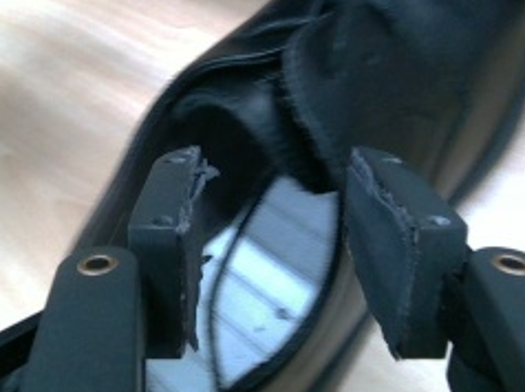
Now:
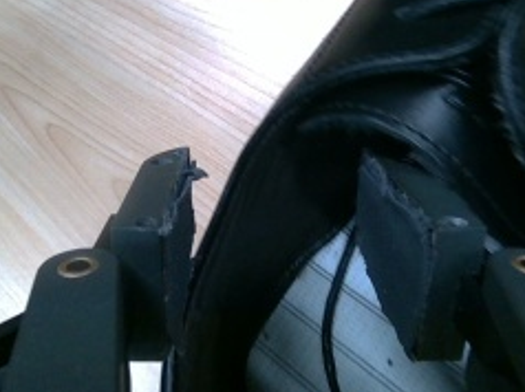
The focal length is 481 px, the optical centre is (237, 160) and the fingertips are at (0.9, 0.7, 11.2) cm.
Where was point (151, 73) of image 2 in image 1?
[99, 115]
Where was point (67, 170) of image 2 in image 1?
[17, 194]
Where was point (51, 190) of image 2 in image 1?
[2, 211]
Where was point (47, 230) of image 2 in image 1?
out of view
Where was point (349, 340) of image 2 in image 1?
[226, 313]
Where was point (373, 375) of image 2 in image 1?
[243, 340]
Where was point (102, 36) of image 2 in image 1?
[62, 85]
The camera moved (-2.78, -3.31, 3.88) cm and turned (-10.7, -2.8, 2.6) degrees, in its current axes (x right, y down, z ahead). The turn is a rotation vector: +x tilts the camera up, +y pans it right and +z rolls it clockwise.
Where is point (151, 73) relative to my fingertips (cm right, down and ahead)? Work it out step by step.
In image 1: (99, 115)
Lens distortion: small
Without the rotation = (99, 115) rotated by (10.7, 2.8, -2.6) degrees = (116, 29)
Shift in y = 29 - 73 = -44 px
Pixels from centre = 29 - 160 = -131 px
Depth = (focal length * move down - pixels from centre * move ahead) / shift = (481 * (-3.31) - (-131) * 3.88) / (-44) = (-1592.11 - (-508.28)) / (-44) = -1083.83 / (-44) = 24.6 cm
Right of the camera = (x - centre x) * depth / focal length = (151 - 237) * 24.6 / 481 = -4.4 cm
Down from the camera = (y - centre y) * depth / focal length = (73 - 160) * 24.6 / 481 = -4.4 cm
Offset = (right, down, depth) - fingertips = (-4.4, -4.4, 24.6) - (0.9, 0.7, 11.2) = (-5.3, -5.1, 13.4) cm
Between the fingers? no
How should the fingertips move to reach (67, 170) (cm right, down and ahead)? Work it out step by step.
In image 1: (17, 194)
Lens distortion: small
Without the rotation = (17, 194) rotated by (10.7, 2.8, -2.6) degrees = (44, 113)
Shift in y = 113 - 170 = -57 px
Pixels from centre = 113 - 160 = -47 px
Depth = (focal length * move down - pixels from centre * move ahead) / shift = (481 * (-3.31) - (-47) * 3.88) / (-57) = (-1592.11 - (-182.36)) / (-57) = -1409.75 / (-57) = 24.7 cm
Right of the camera = (x - centre x) * depth / focal length = (67 - 237) * 24.7 / 481 = -8.7 cm
Down from the camera = (y - centre y) * depth / focal length = (170 - 160) * 24.7 / 481 = 0.5 cm
Offset = (right, down, depth) - fingertips = (-8.7, 0.5, 24.7) - (0.9, 0.7, 11.2) = (-9.6, -0.2, 13.5) cm
Between the fingers? no
